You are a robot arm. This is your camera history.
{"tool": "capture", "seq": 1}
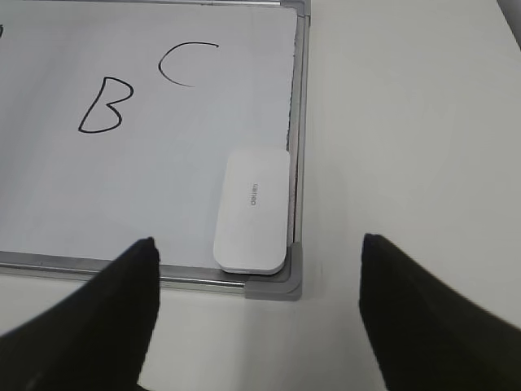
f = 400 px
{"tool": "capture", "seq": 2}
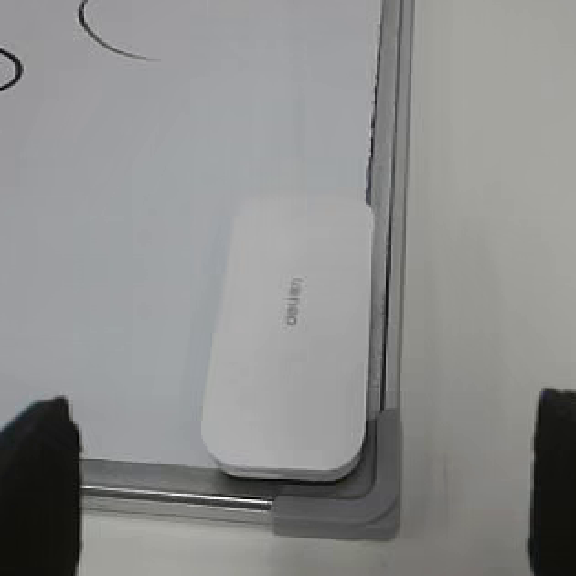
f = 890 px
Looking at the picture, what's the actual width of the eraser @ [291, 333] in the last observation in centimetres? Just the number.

6.3

